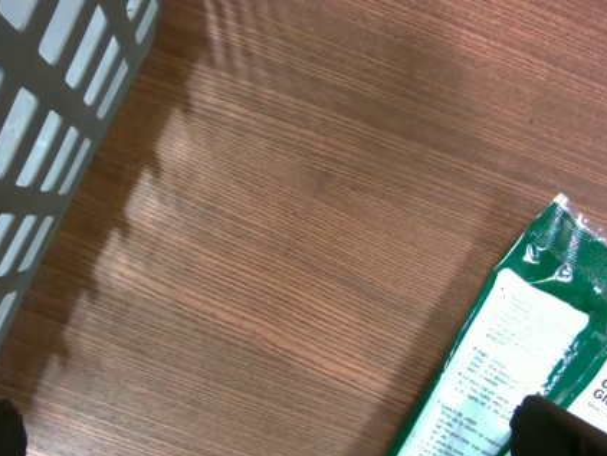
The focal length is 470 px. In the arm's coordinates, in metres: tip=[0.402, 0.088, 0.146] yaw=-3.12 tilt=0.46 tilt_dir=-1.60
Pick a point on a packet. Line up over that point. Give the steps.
Packet: at (586, 333)
Going straight down, the gripper lands at: (259, 324)
Offset right in the image ≈ 0.173 m
Offset up in the image ≈ -0.002 m
Image right, in the arm's axes = (cos(yaw), sin(yaw)) = (cos(-3.12), sin(-3.12)) = (-1.000, -0.022)
Image up, in the arm's axes = (-sin(yaw), cos(yaw)) = (0.022, -1.000)
Move = offset right × image right + offset up × image up = 0.173 × (-1.000, -0.022) + (-0.002) × (0.022, -1.000) = (-0.173, -0.002) m
New position = tip + move = (0.402, 0.088) + (-0.173, -0.002) = (0.229, 0.086) m
Length of the move = √((-0.173)² + (-0.002)²) = 0.173 m
Lined up before moving (within 0.02 m)? 0.173 ≥ 0.02, so no
